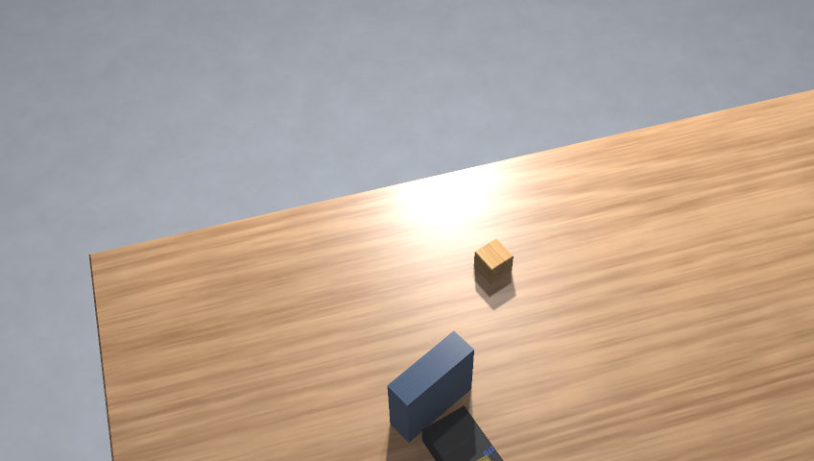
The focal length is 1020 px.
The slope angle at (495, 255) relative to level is 0 deg.
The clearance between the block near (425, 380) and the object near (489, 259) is 9.5 cm.
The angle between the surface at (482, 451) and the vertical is 90 deg.
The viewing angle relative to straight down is 36 deg.
